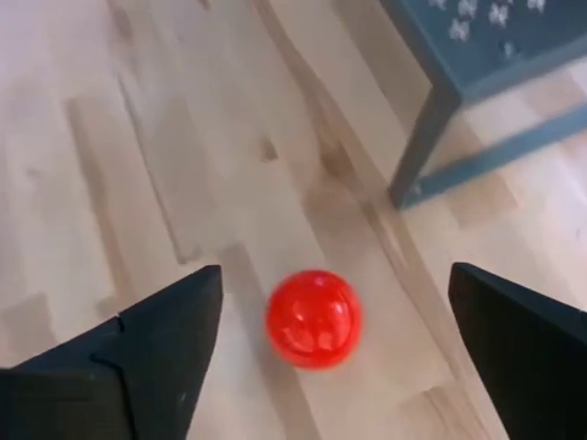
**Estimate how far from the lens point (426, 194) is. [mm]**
260 millimeters

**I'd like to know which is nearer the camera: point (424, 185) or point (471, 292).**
point (471, 292)

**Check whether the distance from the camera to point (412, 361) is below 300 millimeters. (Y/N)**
Y

